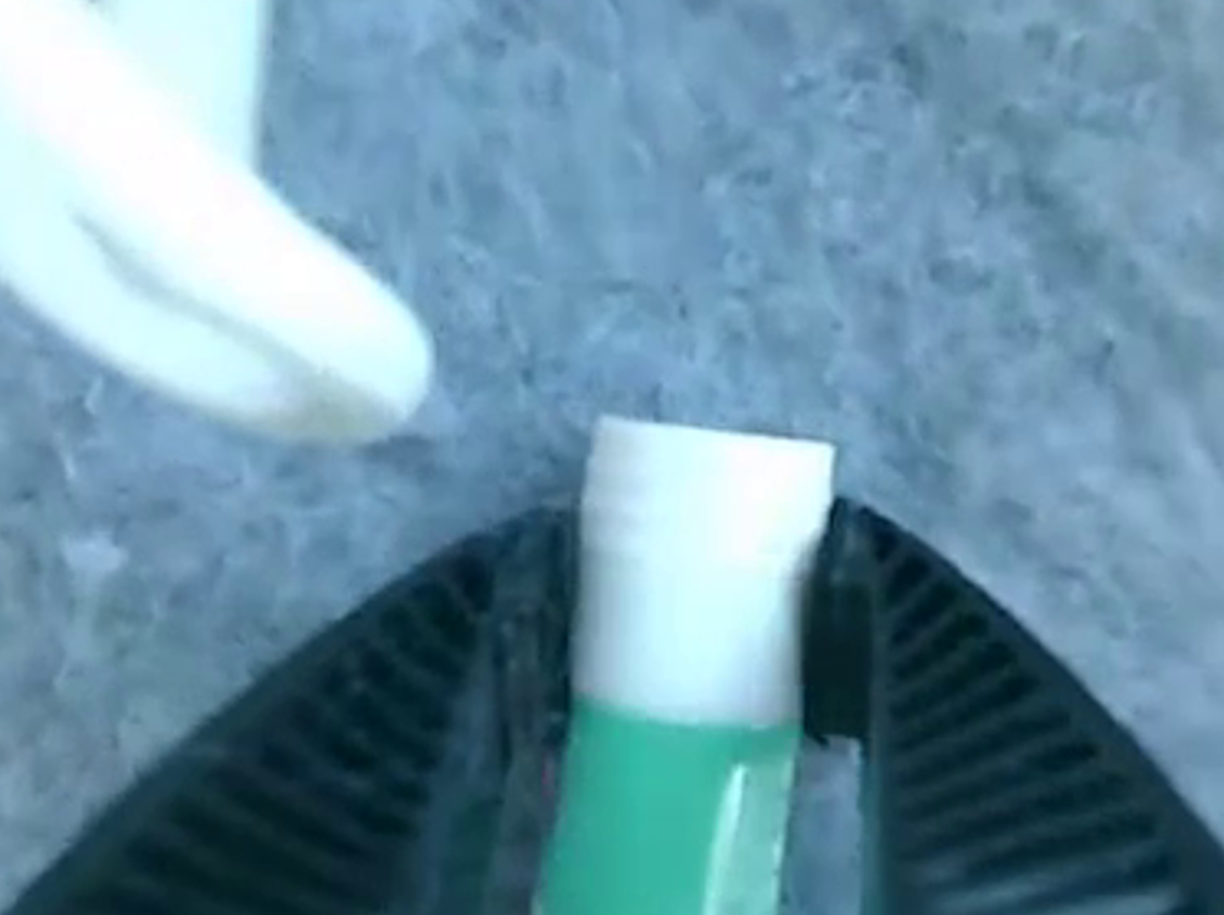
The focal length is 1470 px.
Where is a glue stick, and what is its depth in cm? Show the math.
Position in the image: (700, 519)
Endpoints: (570, 734), (794, 762)
Span in the image = √((794 - 570)² + (762 - 734)²) = 226 px
Actual span ≈ 1.7 cm
Depth = focal length · actual span / span in the image = 1470 · 1.7 / 226 = 11.1 cm
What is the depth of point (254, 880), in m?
0.084
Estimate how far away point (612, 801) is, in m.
0.111
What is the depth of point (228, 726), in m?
0.096
